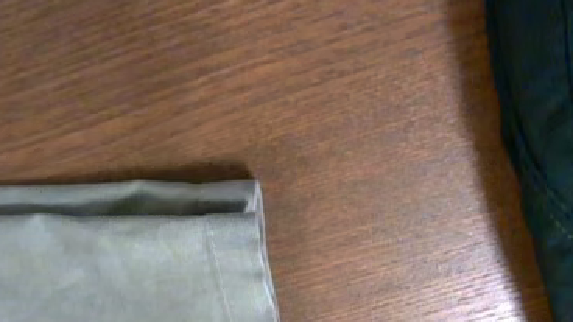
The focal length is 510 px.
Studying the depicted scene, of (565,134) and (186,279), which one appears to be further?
(186,279)

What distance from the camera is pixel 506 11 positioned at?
0.170 metres

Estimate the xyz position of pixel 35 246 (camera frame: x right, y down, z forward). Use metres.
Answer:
(-0.102, 0.035, 0.195)

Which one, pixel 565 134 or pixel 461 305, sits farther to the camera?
pixel 461 305

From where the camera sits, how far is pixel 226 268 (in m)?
0.195

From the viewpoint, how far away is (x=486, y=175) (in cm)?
19.2

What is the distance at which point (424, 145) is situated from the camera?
0.191 meters

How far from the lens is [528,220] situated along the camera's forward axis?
186mm

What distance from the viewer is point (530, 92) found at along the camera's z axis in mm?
173

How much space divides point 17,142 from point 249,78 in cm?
9.4

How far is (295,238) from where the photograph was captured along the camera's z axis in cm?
19.5

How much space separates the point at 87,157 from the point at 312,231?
91 millimetres

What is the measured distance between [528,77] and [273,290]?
11.7 centimetres

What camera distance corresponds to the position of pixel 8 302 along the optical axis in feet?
0.648

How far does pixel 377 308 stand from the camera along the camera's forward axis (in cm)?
19.8

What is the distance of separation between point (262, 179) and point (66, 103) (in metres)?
0.081

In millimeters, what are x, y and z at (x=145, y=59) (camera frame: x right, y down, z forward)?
(-53, -38, 187)

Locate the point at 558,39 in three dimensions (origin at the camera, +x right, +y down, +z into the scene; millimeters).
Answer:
(86, -38, 170)

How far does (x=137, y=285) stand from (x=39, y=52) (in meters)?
0.098

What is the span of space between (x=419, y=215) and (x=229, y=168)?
0.242ft

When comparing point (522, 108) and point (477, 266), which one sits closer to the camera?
point (522, 108)
